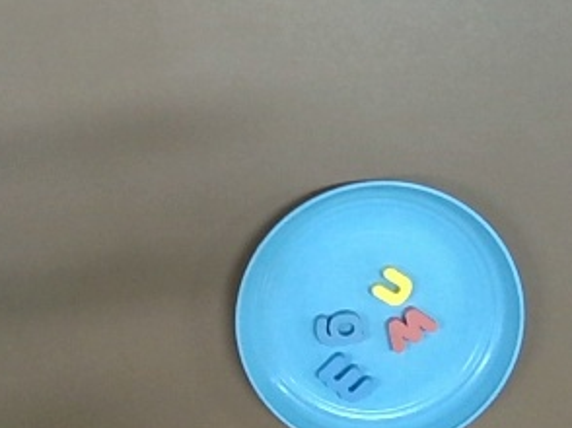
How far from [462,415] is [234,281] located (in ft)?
0.612

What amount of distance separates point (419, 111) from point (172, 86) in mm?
168

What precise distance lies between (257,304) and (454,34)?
22.7 centimetres

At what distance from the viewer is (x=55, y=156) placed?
0.513m

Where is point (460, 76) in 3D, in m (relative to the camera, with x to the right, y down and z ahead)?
(0.117, -0.093, 0.509)

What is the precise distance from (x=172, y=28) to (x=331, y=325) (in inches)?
9.20

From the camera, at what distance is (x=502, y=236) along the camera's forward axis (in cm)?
53.5

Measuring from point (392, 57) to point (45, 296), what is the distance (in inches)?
11.61

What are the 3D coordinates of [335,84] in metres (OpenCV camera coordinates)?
(0.033, -0.088, 0.508)

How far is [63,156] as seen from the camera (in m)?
0.513

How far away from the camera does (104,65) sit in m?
0.500

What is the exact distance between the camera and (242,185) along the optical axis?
1.710ft

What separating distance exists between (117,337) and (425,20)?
12.15 inches

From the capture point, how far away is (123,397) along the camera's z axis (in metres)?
0.554

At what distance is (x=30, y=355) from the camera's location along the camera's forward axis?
545 mm

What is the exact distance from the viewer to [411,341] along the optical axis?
0.544m

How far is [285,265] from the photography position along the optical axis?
0.528 meters

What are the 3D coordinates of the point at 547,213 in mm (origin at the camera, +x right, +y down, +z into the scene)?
(182, -1, 531)
